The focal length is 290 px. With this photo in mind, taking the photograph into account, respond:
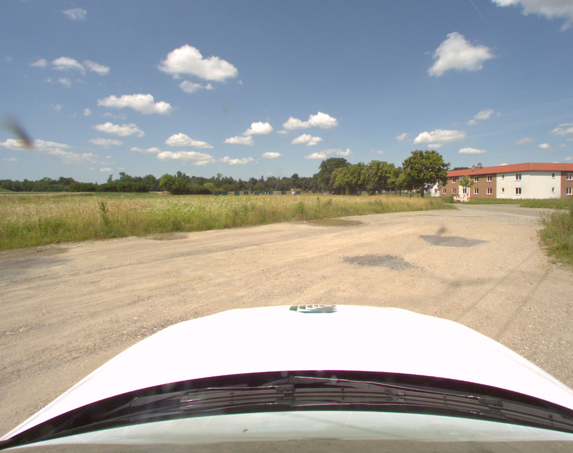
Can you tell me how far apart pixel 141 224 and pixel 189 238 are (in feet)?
8.60

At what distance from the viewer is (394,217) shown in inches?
748

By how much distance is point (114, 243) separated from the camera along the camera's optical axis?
10.1m

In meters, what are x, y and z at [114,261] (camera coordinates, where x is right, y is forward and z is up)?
(-4.18, 7.52, -0.81)

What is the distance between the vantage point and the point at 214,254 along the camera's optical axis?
790cm

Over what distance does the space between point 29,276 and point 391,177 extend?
6793 centimetres

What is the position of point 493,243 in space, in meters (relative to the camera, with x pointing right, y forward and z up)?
(6.21, 8.19, -0.49)

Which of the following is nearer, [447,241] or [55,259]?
[55,259]

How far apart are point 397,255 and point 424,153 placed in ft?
169

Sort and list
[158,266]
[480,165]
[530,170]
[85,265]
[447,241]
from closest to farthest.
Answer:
[158,266]
[85,265]
[447,241]
[530,170]
[480,165]

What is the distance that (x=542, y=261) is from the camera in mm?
5879

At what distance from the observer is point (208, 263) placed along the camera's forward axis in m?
6.96

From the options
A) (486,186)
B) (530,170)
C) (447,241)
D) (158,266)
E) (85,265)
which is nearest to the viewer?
(158,266)

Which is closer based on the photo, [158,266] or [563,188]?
[158,266]

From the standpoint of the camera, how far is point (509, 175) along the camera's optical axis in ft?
179

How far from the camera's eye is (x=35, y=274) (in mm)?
6626

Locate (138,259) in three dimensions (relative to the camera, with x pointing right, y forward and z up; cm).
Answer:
(-367, 762, -78)

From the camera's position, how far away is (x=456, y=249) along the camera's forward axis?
748cm

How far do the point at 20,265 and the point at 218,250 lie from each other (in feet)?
14.4

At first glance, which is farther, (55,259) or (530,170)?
(530,170)

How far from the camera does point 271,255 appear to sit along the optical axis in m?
7.38

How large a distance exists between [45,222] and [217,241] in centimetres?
624

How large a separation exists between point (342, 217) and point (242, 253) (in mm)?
12078
